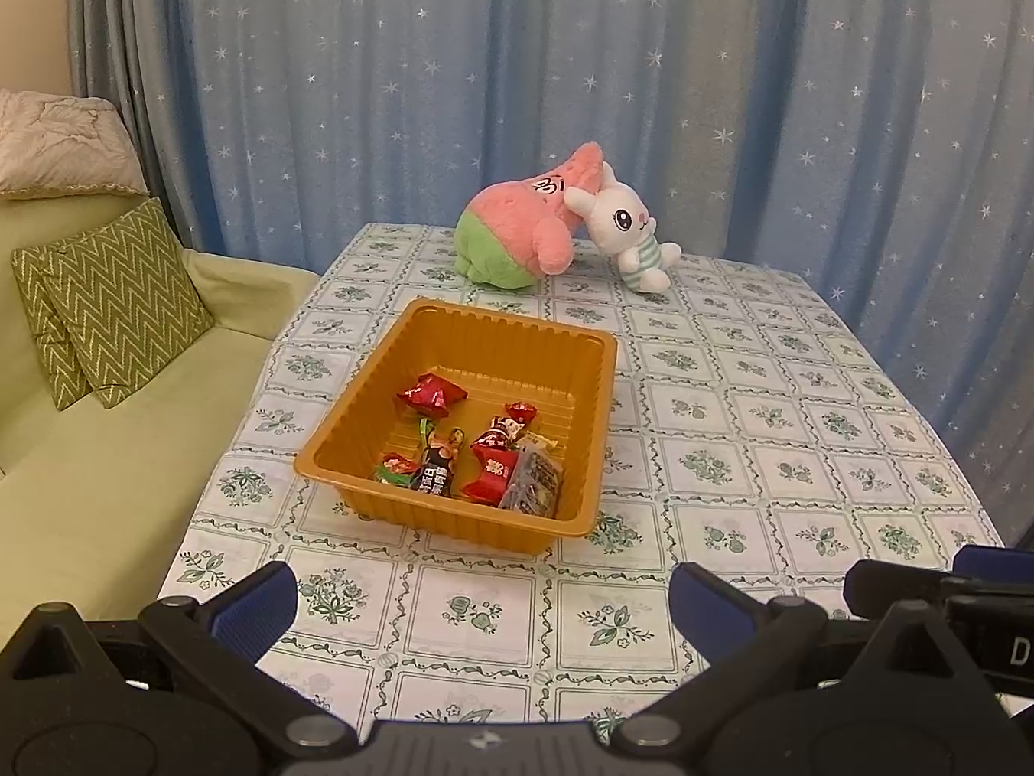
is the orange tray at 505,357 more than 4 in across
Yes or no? Yes.
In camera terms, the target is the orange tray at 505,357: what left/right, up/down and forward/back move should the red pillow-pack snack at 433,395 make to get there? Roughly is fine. 3 in to the right; 2 in up; 3 in forward.
